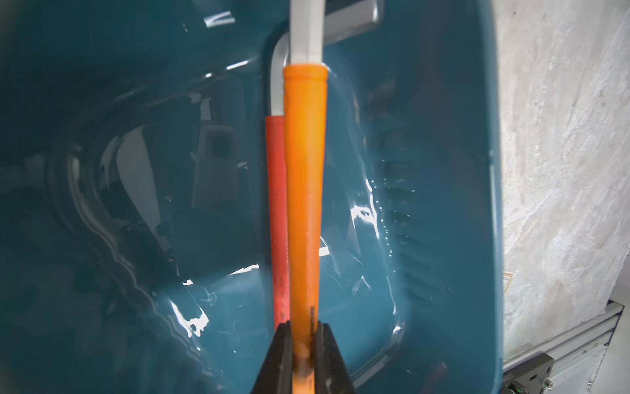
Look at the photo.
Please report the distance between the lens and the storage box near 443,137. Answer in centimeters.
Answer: 8.4 cm
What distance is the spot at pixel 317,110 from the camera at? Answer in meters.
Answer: 0.064 m
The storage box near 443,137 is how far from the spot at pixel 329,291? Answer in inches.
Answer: 4.3 in
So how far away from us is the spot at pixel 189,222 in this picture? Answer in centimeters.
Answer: 10.8 cm
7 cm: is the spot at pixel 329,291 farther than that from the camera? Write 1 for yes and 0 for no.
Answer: 1
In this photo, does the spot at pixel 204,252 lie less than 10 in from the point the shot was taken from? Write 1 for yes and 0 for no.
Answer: 1
